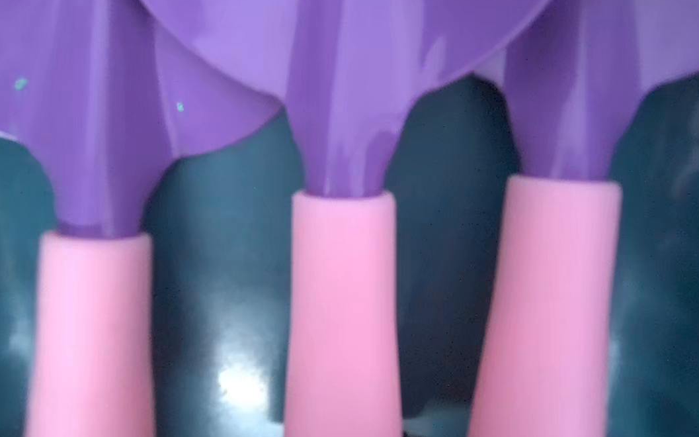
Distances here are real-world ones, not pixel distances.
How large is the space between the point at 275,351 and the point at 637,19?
0.284 ft

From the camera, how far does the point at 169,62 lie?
7.4 cm

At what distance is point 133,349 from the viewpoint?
0.242ft

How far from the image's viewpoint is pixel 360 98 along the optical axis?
0.071 meters

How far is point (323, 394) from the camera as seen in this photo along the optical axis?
7.3cm

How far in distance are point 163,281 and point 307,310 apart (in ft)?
0.119

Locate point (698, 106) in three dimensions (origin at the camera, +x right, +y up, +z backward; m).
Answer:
(0.070, 0.021, -0.094)

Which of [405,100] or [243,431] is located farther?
[243,431]

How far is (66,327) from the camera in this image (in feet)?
0.225

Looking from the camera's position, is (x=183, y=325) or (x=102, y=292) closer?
(x=102, y=292)

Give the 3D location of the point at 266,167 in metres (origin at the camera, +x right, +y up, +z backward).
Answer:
(-0.017, 0.009, -0.088)

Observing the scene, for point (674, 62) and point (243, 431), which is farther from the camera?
point (243, 431)

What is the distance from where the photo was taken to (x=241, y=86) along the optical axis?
0.257 feet

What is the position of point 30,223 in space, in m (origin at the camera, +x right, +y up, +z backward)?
(-0.063, -0.001, -0.084)

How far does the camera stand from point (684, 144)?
0.096m

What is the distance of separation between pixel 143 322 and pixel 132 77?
1.52 inches

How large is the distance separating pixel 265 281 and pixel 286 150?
0.086ft

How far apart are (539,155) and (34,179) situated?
0.303 ft

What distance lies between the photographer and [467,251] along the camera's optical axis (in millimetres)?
97

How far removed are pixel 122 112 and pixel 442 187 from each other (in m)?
0.061

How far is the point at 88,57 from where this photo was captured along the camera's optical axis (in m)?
0.064
